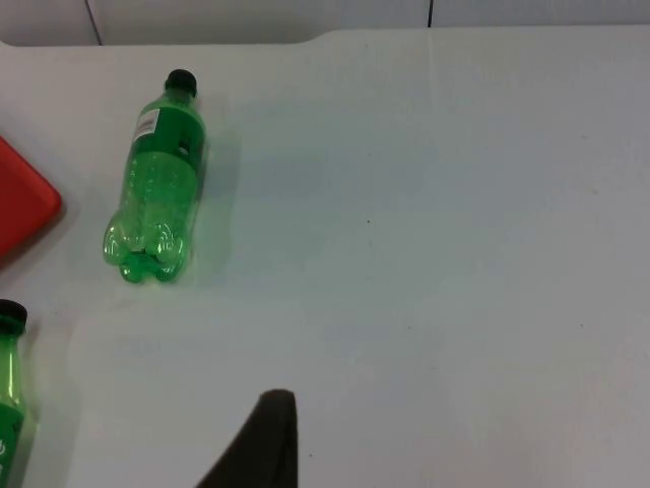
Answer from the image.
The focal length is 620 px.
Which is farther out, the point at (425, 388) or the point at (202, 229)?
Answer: The point at (202, 229).
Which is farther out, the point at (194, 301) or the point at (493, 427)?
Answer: The point at (194, 301).
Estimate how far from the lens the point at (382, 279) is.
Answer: Approx. 0.489 m.
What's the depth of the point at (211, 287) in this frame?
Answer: Approx. 0.490 m.
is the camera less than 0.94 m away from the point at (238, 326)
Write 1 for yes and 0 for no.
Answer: 1
